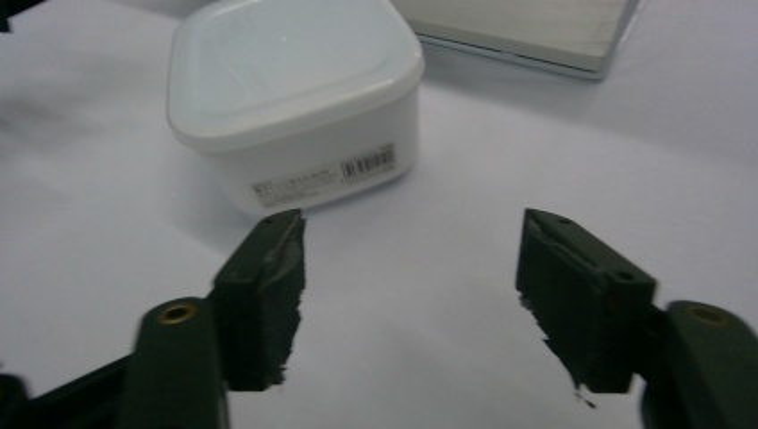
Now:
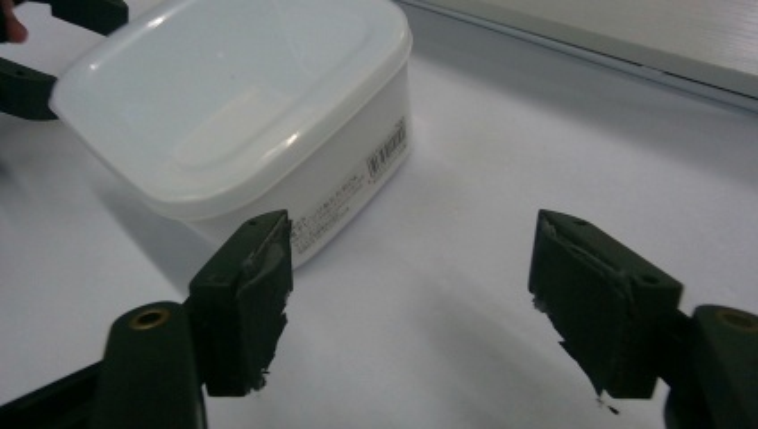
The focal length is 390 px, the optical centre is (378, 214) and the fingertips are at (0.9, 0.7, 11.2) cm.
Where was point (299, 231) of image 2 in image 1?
[265, 190]
